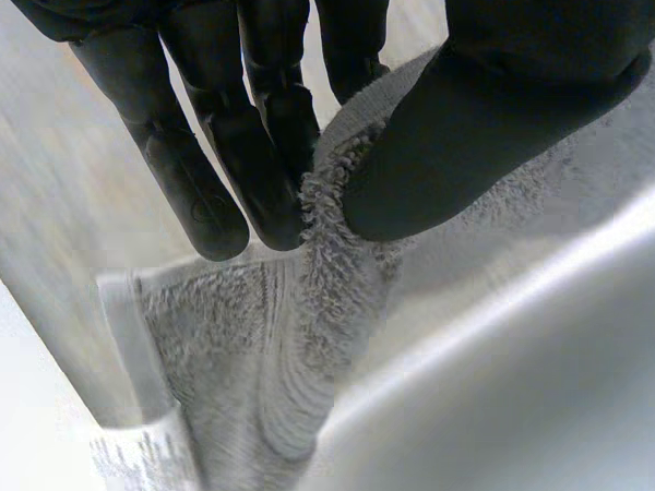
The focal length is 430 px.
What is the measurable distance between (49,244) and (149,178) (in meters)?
0.155

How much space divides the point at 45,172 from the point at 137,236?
0.142 m

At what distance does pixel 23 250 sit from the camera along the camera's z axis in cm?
56.4

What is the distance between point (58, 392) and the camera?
1.814ft

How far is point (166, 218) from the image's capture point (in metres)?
0.583

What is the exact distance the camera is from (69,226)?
1.869ft

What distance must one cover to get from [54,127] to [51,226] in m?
0.131

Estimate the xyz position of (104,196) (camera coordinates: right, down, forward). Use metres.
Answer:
(-0.297, -0.064, 0.575)

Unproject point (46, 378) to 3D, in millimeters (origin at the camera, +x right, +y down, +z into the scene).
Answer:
(-362, 171, 550)

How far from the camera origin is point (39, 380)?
545mm

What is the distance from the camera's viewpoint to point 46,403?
21.17 inches

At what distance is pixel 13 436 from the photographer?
0.508 meters

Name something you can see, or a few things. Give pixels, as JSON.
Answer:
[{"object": "label", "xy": [139, 463]}]

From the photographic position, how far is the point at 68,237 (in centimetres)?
57.0

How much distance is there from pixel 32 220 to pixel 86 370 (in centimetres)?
21.0
